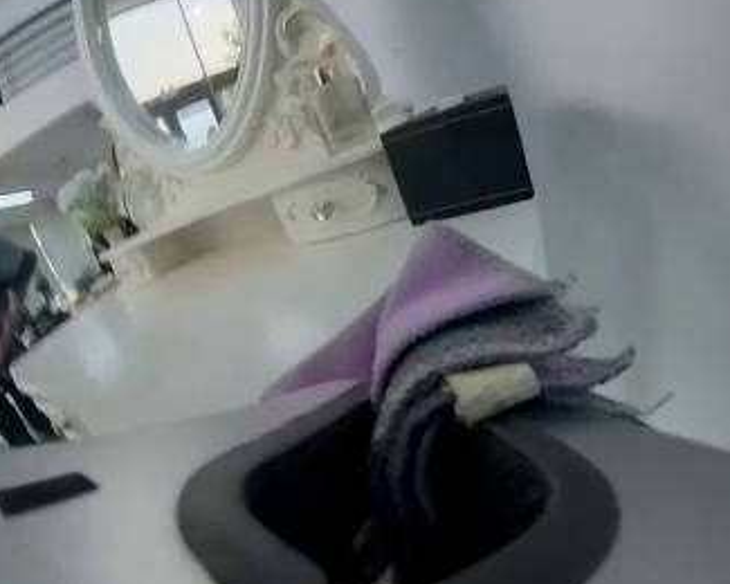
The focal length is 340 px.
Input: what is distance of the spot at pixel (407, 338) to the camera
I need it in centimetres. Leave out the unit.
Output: 9.0
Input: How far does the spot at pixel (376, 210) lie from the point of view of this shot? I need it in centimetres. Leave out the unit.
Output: 36.0
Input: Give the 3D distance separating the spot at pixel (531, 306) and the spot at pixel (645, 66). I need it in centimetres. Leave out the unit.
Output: 39.7
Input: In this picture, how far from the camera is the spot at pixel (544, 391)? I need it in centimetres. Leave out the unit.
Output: 7.8
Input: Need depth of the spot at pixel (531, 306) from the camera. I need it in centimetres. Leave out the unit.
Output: 8.6
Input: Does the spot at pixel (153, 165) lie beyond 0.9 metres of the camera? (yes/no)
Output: No
